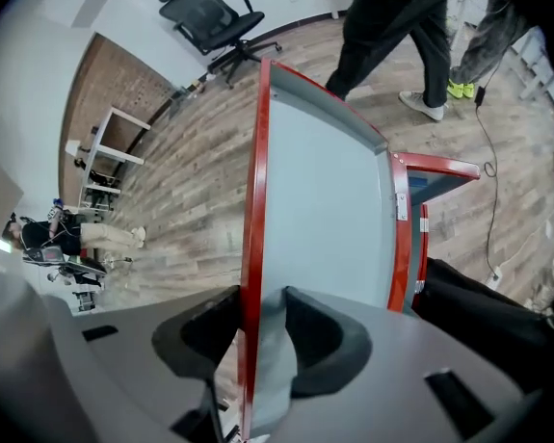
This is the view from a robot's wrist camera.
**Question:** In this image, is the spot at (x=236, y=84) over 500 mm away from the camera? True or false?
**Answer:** true

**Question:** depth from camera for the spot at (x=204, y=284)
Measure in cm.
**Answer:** 91 cm or so.

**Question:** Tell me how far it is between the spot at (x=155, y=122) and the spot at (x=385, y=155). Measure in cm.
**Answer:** It's about 280 cm.

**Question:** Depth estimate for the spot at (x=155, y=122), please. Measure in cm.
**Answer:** Looks like 152 cm.

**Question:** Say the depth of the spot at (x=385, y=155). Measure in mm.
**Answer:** I'd say 161 mm.

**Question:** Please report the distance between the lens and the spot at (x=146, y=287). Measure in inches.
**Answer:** Close to 47 in.

